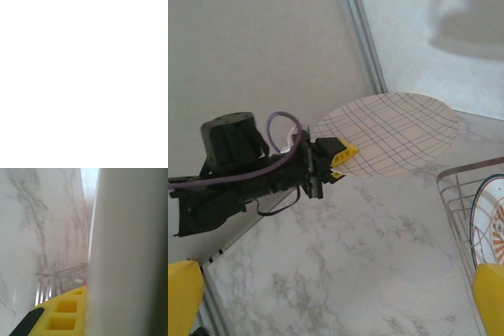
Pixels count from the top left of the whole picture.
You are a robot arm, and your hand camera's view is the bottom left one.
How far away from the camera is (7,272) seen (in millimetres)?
229

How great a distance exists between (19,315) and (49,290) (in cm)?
9.2

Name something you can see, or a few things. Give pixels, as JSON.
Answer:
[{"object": "checked plate", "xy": [128, 255]}]

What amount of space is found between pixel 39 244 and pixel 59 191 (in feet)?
0.423

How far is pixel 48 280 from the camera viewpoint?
1.114 feet

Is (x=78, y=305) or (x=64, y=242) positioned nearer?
(x=78, y=305)

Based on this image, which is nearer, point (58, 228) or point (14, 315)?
point (14, 315)

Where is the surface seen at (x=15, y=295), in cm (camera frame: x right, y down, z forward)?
(-12.3, 7.8, 25.3)

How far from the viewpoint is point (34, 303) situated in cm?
30.4

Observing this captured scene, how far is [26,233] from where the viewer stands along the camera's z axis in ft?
0.815

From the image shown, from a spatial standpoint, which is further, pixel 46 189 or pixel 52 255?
pixel 52 255

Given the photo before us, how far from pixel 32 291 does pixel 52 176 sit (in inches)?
9.34

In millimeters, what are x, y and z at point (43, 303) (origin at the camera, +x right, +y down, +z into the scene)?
(-20, 26, 71)

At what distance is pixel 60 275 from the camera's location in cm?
38.8

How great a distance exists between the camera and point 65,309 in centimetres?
7.2

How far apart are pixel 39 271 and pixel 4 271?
0.275 ft

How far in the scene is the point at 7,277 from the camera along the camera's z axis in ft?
0.759

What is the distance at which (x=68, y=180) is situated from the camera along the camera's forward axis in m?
0.335
